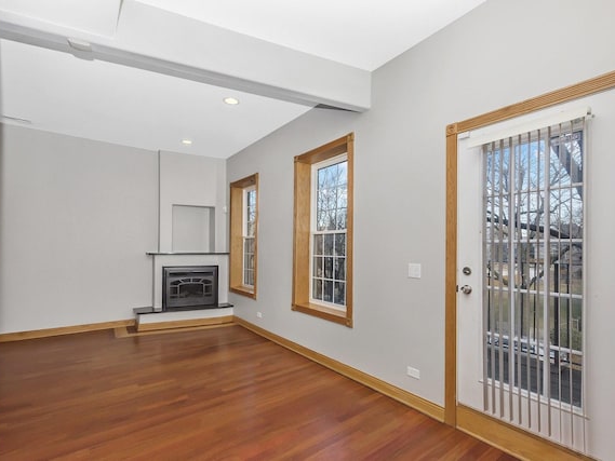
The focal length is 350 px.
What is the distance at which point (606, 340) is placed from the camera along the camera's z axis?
1.70m

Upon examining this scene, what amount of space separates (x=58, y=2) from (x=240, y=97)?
1770 millimetres

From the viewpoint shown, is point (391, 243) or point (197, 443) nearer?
point (197, 443)

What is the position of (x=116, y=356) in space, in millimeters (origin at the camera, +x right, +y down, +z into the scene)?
(-2117, 1401, 3958)

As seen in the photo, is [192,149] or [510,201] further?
[192,149]

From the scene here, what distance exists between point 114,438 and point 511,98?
3.29 m

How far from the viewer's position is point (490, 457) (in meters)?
2.03

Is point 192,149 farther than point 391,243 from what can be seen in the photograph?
Yes

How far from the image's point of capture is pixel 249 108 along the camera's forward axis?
3907 mm

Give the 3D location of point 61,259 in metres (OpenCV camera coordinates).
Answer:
(-3.42, 0.41, 4.99)

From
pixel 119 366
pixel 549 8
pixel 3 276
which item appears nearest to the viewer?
pixel 549 8

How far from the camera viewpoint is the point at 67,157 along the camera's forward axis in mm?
5041

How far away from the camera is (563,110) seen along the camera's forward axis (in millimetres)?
1875

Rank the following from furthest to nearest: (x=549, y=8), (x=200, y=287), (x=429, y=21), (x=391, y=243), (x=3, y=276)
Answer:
(x=200, y=287), (x=3, y=276), (x=391, y=243), (x=429, y=21), (x=549, y=8)

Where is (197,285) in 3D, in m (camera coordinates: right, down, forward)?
(-1.77, 0.89, 5.73)

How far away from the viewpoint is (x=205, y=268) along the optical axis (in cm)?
581

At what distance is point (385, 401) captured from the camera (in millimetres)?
2774

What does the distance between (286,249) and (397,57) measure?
243cm

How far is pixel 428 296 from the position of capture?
2.57 m

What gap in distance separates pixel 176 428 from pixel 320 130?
2982mm

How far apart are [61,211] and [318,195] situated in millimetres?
3649

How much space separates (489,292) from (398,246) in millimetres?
795

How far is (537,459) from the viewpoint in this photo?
6.36 ft
